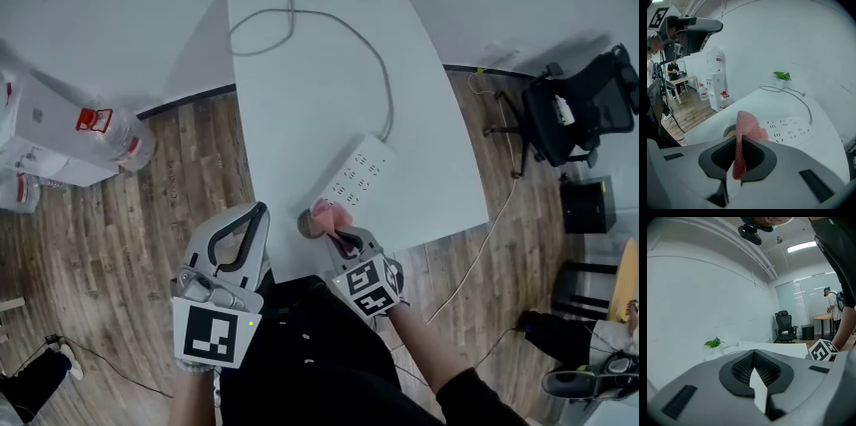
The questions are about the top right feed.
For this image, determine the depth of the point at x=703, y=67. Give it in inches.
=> 53.9 in
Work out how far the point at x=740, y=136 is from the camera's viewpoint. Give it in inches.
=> 3.8 in
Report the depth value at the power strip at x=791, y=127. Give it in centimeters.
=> 16.2 cm
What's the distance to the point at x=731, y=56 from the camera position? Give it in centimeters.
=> 88.4 cm
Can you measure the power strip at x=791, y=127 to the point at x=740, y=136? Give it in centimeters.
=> 14.9 cm
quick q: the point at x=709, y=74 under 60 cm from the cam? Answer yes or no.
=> no
